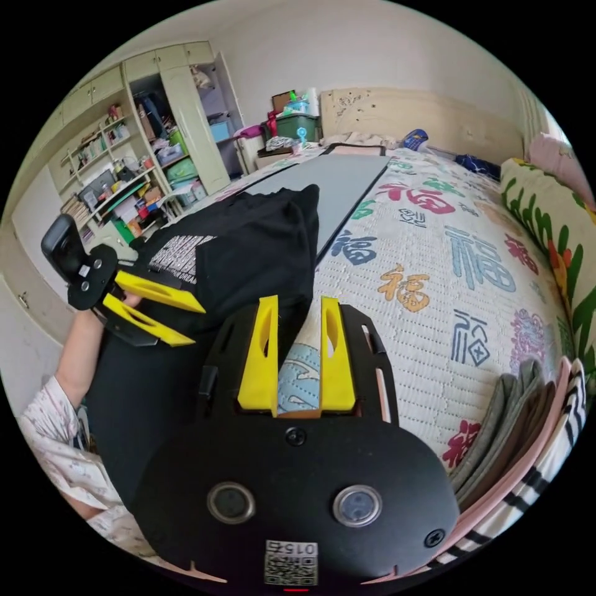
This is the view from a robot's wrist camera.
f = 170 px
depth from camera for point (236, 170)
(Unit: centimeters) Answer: 308.6 centimetres from the camera.
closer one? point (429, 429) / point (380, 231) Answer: Point (429, 429) is nearer the lens.
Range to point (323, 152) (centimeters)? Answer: 134.7 centimetres, roughly.
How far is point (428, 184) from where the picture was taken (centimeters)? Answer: Close to 53.0 centimetres.
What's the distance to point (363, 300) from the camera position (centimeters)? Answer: Close to 26.8 centimetres.
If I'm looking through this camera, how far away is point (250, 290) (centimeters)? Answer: About 30.8 centimetres from the camera.
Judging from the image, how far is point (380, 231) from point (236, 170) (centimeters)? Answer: I get 420.3 centimetres.
